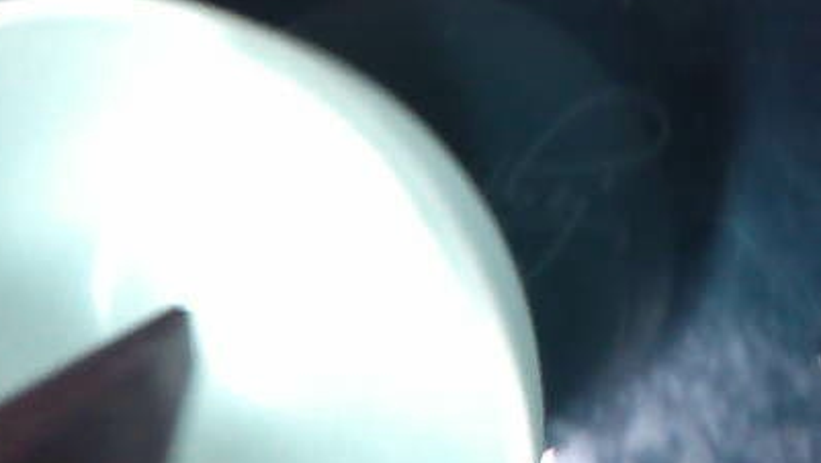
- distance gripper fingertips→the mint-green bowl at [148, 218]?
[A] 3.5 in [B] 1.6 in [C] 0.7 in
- A
